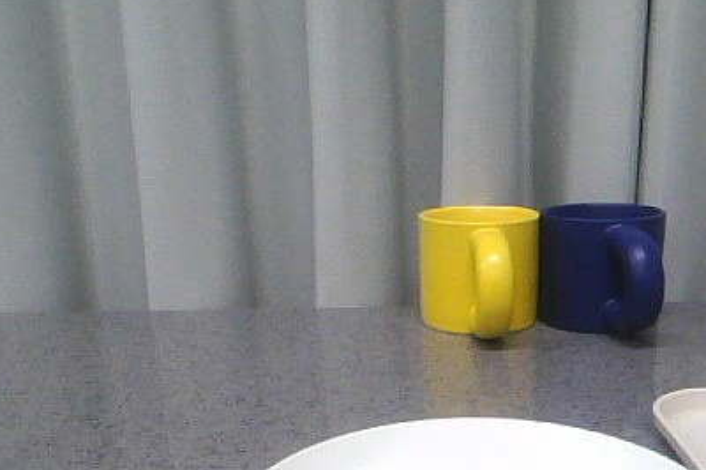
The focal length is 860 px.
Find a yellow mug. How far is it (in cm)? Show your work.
Position in the image: (477, 250)
Edge pixels: (420, 272), (537, 272)
Span in the image = 537 − 420 = 117 px
Actual span ≈ 8.3 cm
Distance from the camera = focal length × actual span / span in the image = 860 × 8.3 / 117 = 61.0 cm
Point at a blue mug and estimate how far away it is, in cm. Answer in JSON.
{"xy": [602, 250], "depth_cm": 58.5}
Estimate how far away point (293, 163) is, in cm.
68.4
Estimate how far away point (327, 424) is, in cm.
45.7
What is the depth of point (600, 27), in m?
0.636
